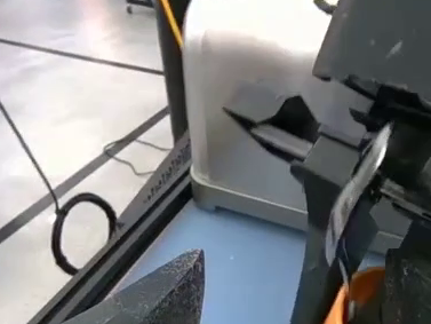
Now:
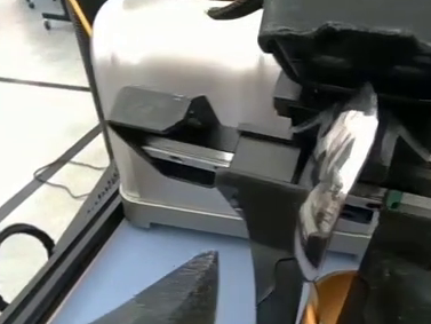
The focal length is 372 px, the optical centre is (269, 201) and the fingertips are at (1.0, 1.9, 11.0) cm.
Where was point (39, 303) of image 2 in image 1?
[110, 270]
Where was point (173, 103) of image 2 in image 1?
[271, 100]
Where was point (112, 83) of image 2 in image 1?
[200, 68]
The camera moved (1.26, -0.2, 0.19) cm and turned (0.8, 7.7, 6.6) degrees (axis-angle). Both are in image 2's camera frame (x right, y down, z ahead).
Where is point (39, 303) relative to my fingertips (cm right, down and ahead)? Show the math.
Match in image 1: (110, 270)
Lens distortion: small, but the point shifts too little to triangulate reliably
Depth ≈ 25.7 cm
Right of the camera ≈ -16.1 cm
Down from the camera ≈ 7.2 cm
From the fingertips = (right, down, depth) − fingertips = (-16.1, 7.2, 25.7) − (1.0, 1.9, 11.0) = (-17.1, 5.3, 14.7) cm
Is that point where the fingertips would close? no
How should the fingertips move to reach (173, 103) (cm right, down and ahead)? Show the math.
Match in image 1: (271, 100)
Lens distortion: small
With the camera's turn undone = (271, 100) rotated by (-0.8, -7.7, -6.6) degrees = (209, 108)
Parallax in x = 209 − 173 = 36 px
Pixels from centre = 209 − 269 = -60 px
Depth = (focal length × move right − pixels from centre × move ahead) ÷ parallax = (372 × 1.26 − (-60) × 0.19) ÷ 36 = (468.72 − (-11.4)) ÷ 36 = 480.12 ÷ 36 = 13.3 cm
Right of the camera = (x − centre x) × depth ÷ focal length = (173 − 269) × 13.3 ÷ 372 = -3.4 cm
Down from the camera = (y − centre y) × depth ÷ focal length = (103 − 201) × 13.3 ÷ 372 = -3.5 cm
From the fingertips = (right, down, depth) − fingertips = (-3.4, -3.5, 13.3) − (1.0, 1.9, 11.0) = (-4.4, -5.4, 2.3) cm
Is that point where the fingertips would close? no
